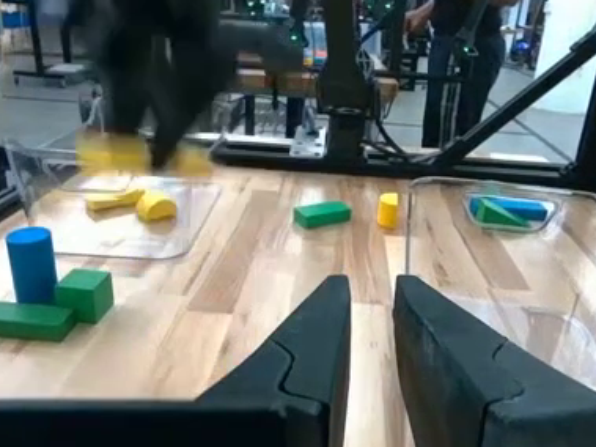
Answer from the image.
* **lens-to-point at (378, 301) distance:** 43 cm.
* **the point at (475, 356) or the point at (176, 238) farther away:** The point at (176, 238).
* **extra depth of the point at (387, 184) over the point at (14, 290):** 28 cm.
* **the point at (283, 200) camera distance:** 64 cm.
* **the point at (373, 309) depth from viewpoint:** 42 cm.
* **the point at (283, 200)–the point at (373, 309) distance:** 25 cm.
